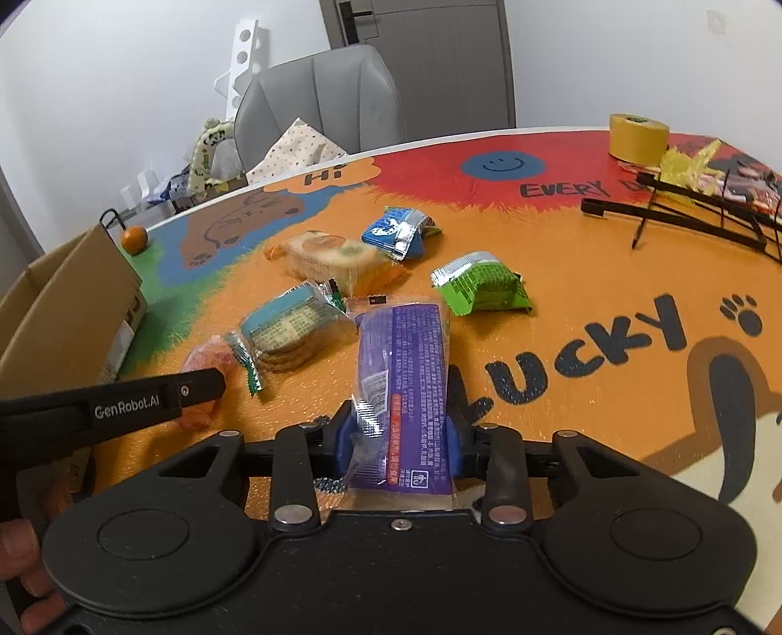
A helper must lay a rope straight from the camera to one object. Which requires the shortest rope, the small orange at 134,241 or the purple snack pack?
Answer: The purple snack pack.
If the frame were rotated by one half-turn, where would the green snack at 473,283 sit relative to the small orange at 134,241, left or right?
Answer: Left.
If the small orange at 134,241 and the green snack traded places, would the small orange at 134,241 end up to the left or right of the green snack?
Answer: Right.
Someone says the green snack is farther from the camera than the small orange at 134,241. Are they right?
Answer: No.
